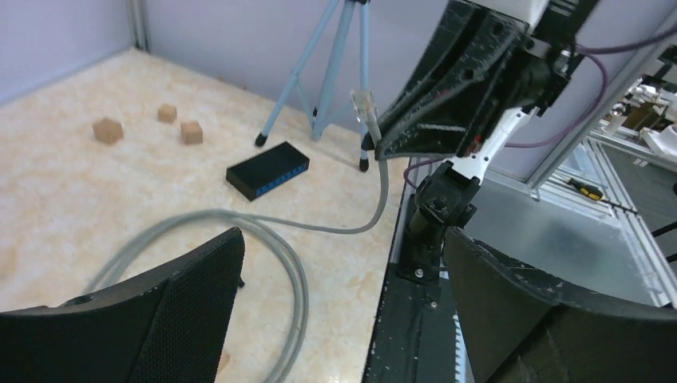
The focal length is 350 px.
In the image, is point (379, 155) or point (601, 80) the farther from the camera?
point (601, 80)

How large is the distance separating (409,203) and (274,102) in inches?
15.57

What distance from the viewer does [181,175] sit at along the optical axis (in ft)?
1.896

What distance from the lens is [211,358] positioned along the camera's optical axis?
112 millimetres

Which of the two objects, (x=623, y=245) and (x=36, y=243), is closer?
(x=36, y=243)

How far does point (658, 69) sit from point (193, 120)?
0.961m

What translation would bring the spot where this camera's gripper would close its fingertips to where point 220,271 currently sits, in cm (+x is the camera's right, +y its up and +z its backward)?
(-4.3, -0.9, 2.9)

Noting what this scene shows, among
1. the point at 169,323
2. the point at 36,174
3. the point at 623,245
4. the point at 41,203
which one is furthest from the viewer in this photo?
the point at 623,245

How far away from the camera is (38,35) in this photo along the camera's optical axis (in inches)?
24.94

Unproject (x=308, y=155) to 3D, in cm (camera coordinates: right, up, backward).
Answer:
(-7.2, 7.2, -69.8)

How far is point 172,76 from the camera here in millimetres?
775

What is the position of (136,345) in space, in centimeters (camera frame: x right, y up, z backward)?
(-4.3, -3.2, -7.1)

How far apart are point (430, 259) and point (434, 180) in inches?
5.64

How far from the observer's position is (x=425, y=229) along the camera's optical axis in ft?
1.829

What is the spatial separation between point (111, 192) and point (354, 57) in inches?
21.20

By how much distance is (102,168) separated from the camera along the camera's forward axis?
54.4cm

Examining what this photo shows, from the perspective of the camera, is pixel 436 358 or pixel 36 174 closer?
pixel 436 358

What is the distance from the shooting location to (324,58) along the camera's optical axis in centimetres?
76.1

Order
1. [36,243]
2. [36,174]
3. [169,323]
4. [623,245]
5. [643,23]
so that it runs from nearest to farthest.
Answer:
[169,323], [36,243], [36,174], [643,23], [623,245]

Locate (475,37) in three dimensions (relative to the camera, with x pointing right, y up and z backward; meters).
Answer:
(0.086, 0.101, -0.225)

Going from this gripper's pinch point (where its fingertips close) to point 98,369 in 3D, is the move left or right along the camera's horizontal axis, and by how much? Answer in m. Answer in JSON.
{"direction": "left", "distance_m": 0.044}

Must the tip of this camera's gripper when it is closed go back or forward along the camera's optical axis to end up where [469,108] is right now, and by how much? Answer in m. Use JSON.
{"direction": "forward", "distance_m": 0.097}

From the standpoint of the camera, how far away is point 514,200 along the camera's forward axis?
76.7cm

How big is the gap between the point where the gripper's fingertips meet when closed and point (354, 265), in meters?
0.402

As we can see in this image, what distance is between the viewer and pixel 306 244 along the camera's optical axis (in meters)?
0.544

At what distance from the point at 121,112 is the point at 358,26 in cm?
49.8

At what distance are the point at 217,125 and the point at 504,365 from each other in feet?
2.275
